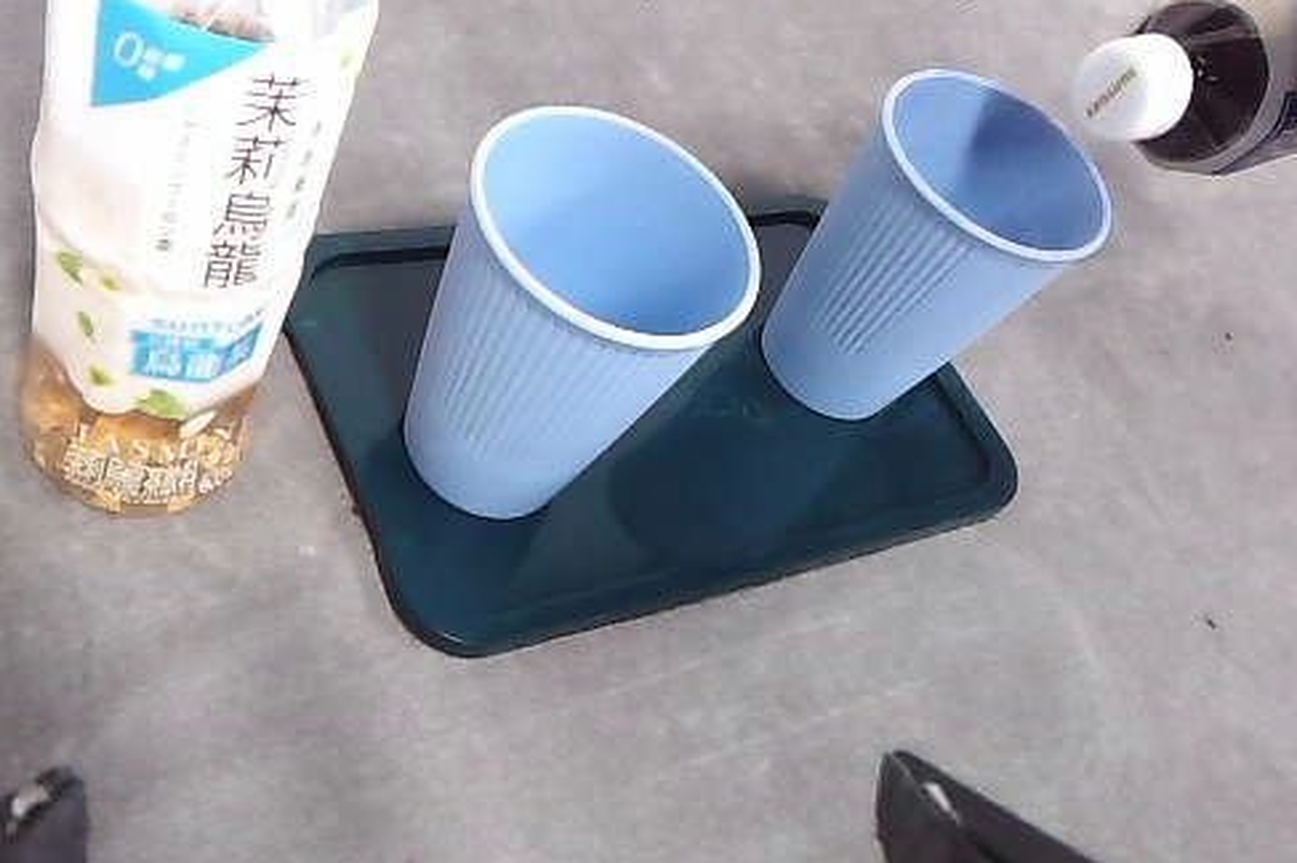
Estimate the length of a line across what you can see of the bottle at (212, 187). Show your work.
Real span ≈ 6.1 cm
Endpoints: (34, 173), (320, 197)
Span in pixels = √((320 − 34)² + (197 − 173)²) = 287 px
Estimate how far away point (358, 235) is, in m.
0.433
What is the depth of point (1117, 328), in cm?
55.6
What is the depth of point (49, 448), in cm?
33.3
